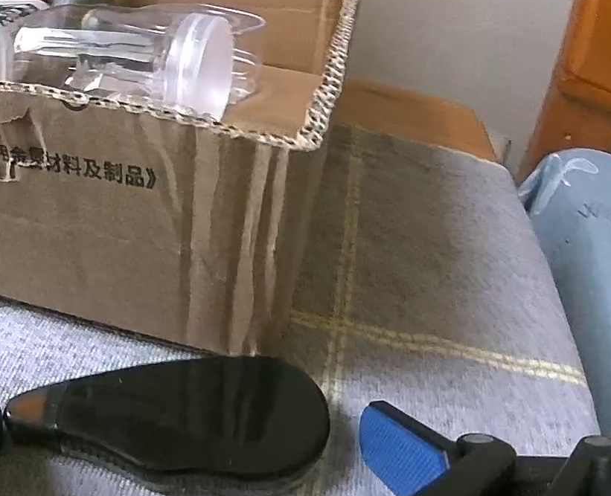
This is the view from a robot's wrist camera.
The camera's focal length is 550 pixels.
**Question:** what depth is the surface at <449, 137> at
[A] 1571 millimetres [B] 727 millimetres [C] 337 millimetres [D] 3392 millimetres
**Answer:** [C]

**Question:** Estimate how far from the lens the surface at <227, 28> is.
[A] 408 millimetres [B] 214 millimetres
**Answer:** [B]

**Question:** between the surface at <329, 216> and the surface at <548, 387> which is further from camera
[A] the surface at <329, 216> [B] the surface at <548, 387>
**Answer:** [A]

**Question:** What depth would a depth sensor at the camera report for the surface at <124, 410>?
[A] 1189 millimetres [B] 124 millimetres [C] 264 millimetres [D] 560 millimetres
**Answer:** [B]

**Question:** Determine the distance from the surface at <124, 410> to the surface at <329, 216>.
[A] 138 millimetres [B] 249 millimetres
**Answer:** [A]

